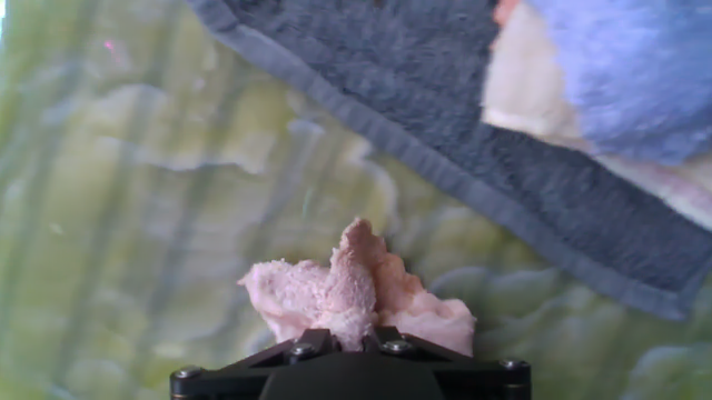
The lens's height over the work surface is 0.261 metres.
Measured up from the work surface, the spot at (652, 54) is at 0.074 metres.
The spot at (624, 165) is 0.018 metres above the work surface.
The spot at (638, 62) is 0.072 metres above the work surface.
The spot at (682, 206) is 0.016 metres above the work surface.
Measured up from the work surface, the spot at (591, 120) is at 0.068 metres.
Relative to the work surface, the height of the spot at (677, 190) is 0.018 metres.
